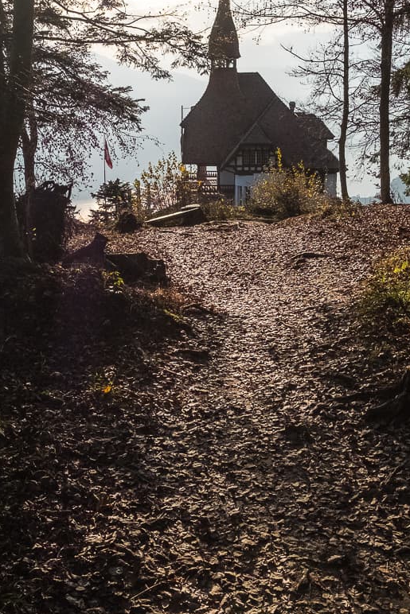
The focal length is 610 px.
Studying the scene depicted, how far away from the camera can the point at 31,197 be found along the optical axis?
8119 millimetres

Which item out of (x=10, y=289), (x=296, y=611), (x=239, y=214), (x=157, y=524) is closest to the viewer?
(x=296, y=611)

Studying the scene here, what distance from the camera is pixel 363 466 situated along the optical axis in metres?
4.30

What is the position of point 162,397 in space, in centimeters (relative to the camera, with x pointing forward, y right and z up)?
(539, -38, -80)

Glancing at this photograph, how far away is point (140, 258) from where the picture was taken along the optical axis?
8.10 metres

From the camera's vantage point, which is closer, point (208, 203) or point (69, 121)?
point (69, 121)

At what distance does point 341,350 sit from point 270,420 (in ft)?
4.05

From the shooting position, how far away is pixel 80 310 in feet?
21.0

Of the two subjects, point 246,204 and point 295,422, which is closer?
point 295,422

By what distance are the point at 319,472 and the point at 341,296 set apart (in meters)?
3.21

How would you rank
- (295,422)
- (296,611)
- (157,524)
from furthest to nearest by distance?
(295,422)
(157,524)
(296,611)

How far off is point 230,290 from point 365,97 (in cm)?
1149

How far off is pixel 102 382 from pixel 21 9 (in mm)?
4381

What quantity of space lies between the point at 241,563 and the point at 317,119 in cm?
1792

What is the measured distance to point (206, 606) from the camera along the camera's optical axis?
319 centimetres

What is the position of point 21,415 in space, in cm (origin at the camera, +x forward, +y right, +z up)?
(463, -140, -83)

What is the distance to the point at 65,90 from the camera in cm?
701

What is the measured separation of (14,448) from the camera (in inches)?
165

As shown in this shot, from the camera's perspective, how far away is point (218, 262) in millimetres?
10544

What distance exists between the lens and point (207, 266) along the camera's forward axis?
1030cm

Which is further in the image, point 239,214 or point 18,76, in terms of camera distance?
point 239,214

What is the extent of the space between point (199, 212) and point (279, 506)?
1199 cm

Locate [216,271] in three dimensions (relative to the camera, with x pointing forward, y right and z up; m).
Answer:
(9.94, 0.18, 0.58)
